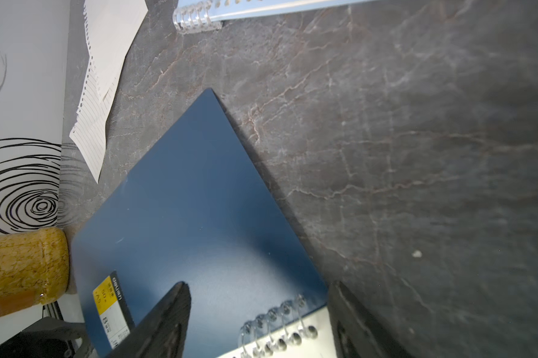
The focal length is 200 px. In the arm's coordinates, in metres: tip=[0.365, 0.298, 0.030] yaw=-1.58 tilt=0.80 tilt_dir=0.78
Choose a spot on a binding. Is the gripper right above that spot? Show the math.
Binding: pixel (276, 322)
Spot straight below the gripper: (279, 278)
Gap right in the picture ~ -0.002 m
Gap up in the picture ~ -0.022 m
Picture right, in the arm's axes = (cos(yaw), sin(yaw)) = (cos(-1.58), sin(-1.58)) = (-0.009, -1.000)
Picture up, in the arm's axes = (-sin(yaw), cos(yaw)) = (1.000, -0.009)
Move = gap right * picture right + gap up * picture up = -0.002 * (-0.009, -1.000) + (-0.022) * (1.000, -0.009) = (-0.022, 0.002) m
Target = tip + move = (0.365, 0.298) + (-0.022, 0.002) = (0.343, 0.300) m
Length of the move = sqrt((-0.022)**2 + 0.002**2) = 0.022 m
Lined up (within 0.02 m)? 0.022 >= 0.02, so no
